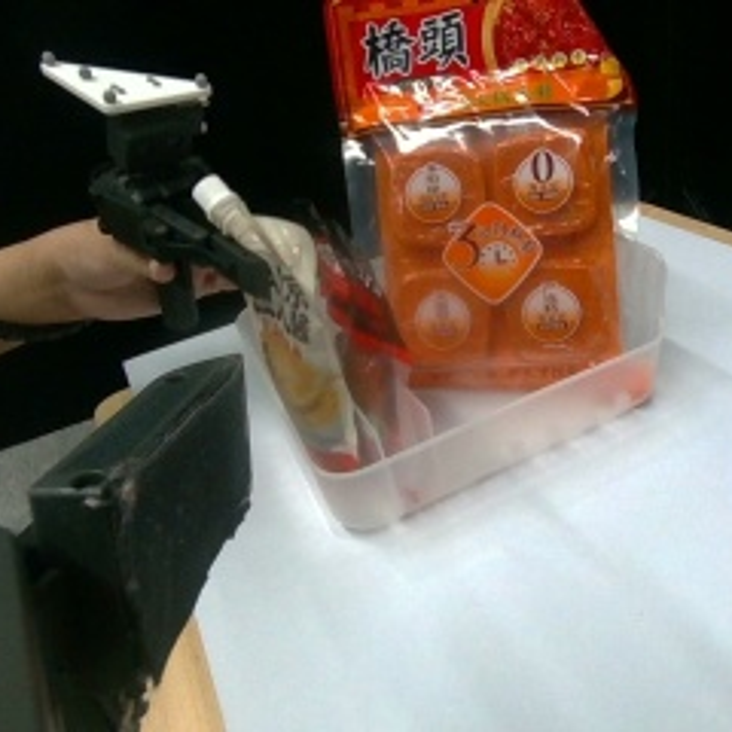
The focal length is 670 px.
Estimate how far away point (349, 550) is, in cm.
35.4
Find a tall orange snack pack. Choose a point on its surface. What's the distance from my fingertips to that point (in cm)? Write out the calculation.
Where the fingertips would meet: at (487, 403), depth ≈ 11.2 cm
Tall orange snack pack: at (483, 86), depth ≈ 40.8 cm
Ahead = object depth - fingertip depth = 40.8 - 11.2 = 29.6 cm
Right of the fingertips ≈ 2.1 cm
Down from the fingertips ≈ -17.8 cm
Straight-line distance = sqrt(ahead^2 + right^2 + down^2) = sqrt(29.6^2 + 2.1^2 + (-17.8)^2) = 34.6 cm
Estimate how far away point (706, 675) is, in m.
0.268
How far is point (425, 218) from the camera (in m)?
0.416
